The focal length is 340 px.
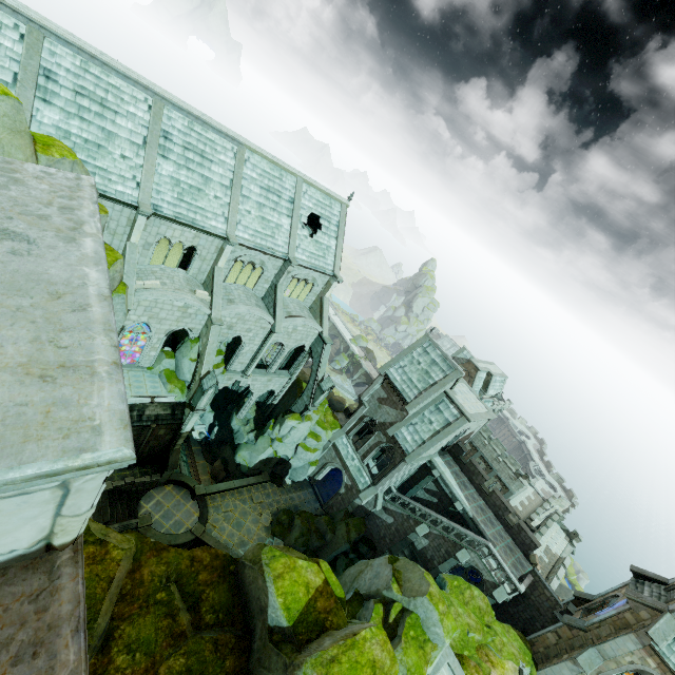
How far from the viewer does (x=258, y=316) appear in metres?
28.7

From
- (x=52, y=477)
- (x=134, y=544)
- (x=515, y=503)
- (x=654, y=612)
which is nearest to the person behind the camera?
(x=52, y=477)

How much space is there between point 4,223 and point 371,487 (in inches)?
1415

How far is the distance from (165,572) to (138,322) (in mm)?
16541

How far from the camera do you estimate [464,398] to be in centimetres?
3356

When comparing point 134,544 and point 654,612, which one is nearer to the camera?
point 134,544

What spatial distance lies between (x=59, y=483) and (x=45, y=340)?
0.59m

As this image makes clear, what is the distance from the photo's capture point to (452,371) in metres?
31.5

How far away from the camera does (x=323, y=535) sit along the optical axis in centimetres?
3266

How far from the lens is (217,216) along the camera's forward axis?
82.6 feet

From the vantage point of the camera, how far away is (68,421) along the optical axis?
122cm

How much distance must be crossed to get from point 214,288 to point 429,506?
1121 inches

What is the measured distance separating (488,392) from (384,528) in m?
28.6

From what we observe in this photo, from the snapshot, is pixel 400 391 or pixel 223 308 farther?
pixel 400 391

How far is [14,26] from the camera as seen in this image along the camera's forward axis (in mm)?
17062

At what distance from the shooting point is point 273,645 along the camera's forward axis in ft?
36.5

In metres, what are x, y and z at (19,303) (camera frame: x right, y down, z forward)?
(-1.41, -0.15, 1.49)

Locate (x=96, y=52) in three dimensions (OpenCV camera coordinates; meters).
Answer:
(-13.82, -16.36, 19.36)

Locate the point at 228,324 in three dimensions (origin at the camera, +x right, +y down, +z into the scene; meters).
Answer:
(-8.95, -1.08, 27.67)

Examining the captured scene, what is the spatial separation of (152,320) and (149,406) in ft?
21.7

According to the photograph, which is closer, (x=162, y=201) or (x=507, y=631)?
(x=162, y=201)

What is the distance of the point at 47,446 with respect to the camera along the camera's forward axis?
1.14 meters

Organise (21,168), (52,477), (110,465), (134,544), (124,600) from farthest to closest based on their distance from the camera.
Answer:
(134,544) → (124,600) → (21,168) → (110,465) → (52,477)
